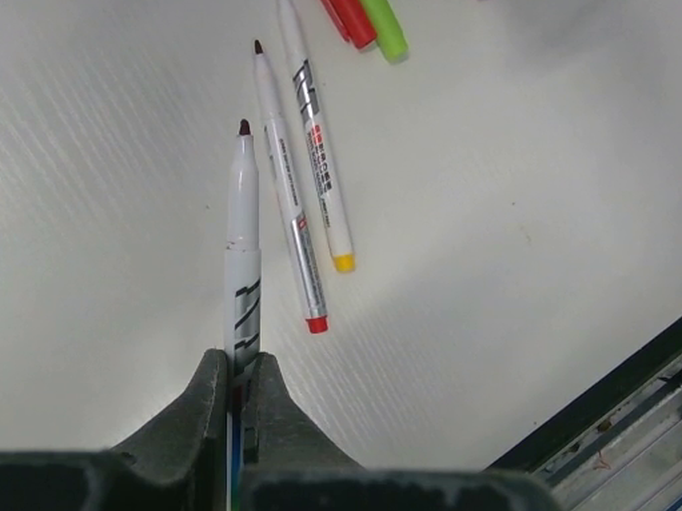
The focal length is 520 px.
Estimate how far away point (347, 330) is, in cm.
25.4
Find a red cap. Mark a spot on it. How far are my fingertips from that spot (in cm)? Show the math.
Where the fingertips would meet: pixel (272, 367), depth ≈ 14.9 cm
Red cap: pixel (345, 16), depth ≈ 23.7 cm
Ahead = object depth - fingertip depth = 23.7 - 14.9 = 8.8 cm
Right of the fingertips ≈ 3.4 cm
Down from the fingertips ≈ -14.9 cm
Total distance = sqrt(ahead^2 + right^2 + down^2) = sqrt(8.8^2 + 3.4^2 + (-14.9)^2) = 17.6 cm
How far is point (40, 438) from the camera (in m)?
0.225
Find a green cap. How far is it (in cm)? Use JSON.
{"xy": [390, 34], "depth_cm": 24.1}
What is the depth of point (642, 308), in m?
0.296
